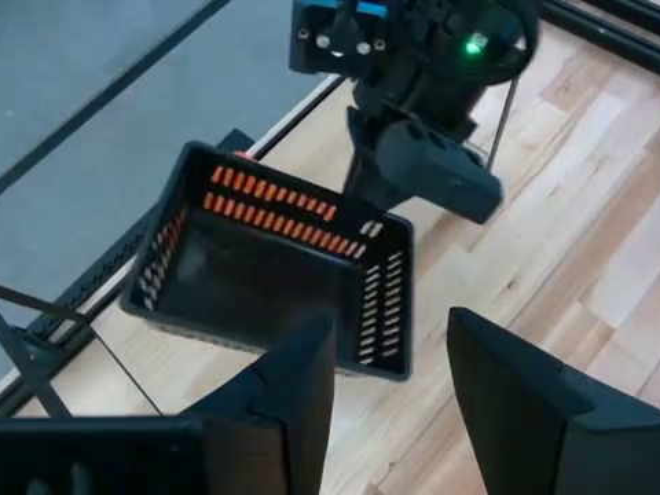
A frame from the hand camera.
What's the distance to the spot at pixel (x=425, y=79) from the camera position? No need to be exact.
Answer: Roughly 23 cm
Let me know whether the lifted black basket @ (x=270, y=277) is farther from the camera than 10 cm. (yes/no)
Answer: Yes
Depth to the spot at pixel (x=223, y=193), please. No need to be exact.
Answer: Roughly 29 cm
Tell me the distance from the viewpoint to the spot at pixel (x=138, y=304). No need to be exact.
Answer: Roughly 23 cm
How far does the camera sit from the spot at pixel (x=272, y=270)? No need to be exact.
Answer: Roughly 31 cm
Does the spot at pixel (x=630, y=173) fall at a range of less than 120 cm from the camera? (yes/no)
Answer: Yes
